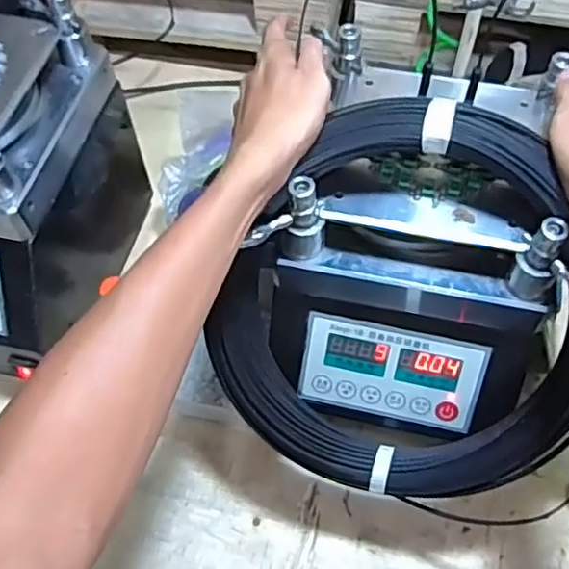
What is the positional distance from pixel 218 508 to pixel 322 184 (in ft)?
1.12

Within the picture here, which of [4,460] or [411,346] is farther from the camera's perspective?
[411,346]

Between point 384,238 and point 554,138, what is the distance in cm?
14.3

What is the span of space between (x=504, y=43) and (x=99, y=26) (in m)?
0.63

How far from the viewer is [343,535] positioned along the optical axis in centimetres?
61.0

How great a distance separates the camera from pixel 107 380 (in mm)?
330

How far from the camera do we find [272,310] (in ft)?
1.81

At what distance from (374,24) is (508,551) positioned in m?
0.74

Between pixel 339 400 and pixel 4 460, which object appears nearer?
pixel 4 460

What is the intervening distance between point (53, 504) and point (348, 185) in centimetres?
31.3

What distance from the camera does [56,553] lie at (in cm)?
28.2

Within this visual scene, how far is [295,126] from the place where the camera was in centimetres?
43.6

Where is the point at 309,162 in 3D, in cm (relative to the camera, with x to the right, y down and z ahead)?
(1.8, -8.5, 46.2)

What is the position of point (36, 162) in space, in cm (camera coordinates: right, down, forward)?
(-21.9, -10.6, 58.9)

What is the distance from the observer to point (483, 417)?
1.773ft

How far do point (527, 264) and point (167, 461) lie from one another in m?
0.41

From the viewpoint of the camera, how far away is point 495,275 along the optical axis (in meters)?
0.50

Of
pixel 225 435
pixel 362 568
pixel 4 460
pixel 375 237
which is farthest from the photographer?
pixel 225 435

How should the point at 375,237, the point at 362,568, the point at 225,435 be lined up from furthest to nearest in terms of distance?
the point at 225,435, the point at 362,568, the point at 375,237

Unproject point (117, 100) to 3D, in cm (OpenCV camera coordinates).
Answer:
(-17.9, -19.6, 72.1)

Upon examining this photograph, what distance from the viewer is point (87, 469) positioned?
0.31 meters

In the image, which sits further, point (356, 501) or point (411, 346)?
point (356, 501)

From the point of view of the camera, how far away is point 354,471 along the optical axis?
52.9 centimetres
